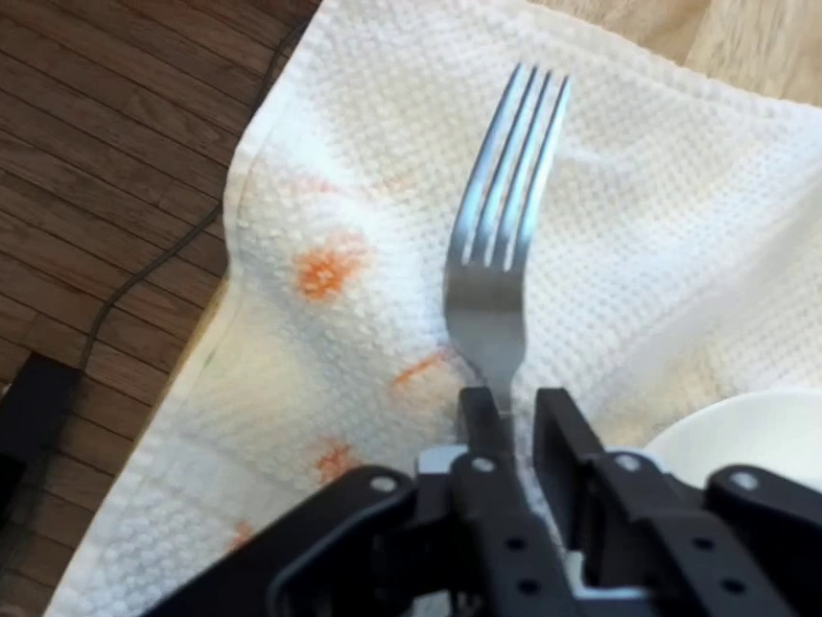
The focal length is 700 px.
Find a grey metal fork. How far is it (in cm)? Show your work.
Location: (491, 289)
Edges: (453, 228), (531, 241)
Size in the image = sqrt((531 - 453)^2 + (241 - 228)^2) = 79 px
True size: about 2.3 cm
Distance from the camera = focal length * true size / size in the image = 700 * 2.3 / 79 = 20.4 cm
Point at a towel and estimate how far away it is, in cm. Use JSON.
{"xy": [320, 404], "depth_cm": 21.3}
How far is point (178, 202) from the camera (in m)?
1.174
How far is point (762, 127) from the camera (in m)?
0.253
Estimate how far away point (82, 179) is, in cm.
114.6
